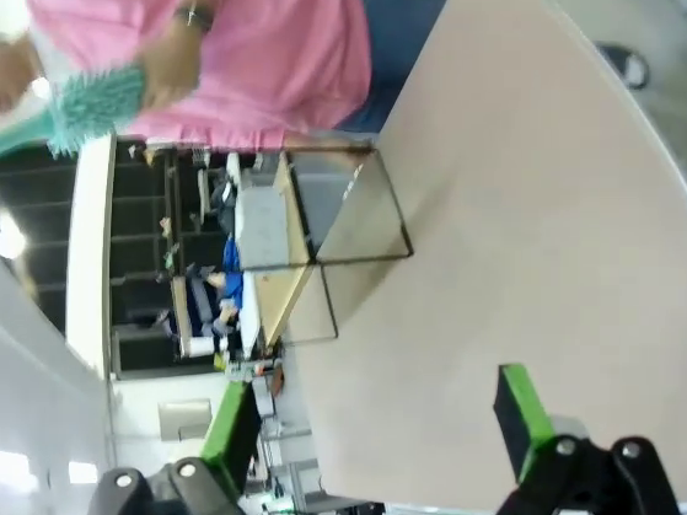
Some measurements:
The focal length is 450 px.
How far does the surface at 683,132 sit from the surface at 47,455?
4.6 m
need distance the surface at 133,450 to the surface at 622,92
5.4 m
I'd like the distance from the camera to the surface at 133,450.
4.4 m
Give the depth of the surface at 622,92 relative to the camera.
0.3 m
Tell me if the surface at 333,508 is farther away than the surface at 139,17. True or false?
true
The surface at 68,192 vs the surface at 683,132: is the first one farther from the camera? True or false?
true
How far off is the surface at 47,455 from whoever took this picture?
3.1 m
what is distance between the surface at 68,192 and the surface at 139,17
5.3 m
